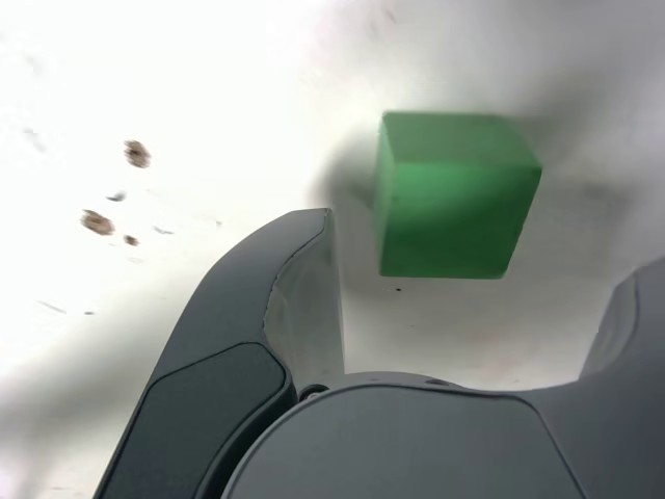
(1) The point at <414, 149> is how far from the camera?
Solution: 10.8 cm
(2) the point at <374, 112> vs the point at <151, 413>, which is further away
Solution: The point at <374, 112>
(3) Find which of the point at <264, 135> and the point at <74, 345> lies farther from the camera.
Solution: The point at <74, 345>
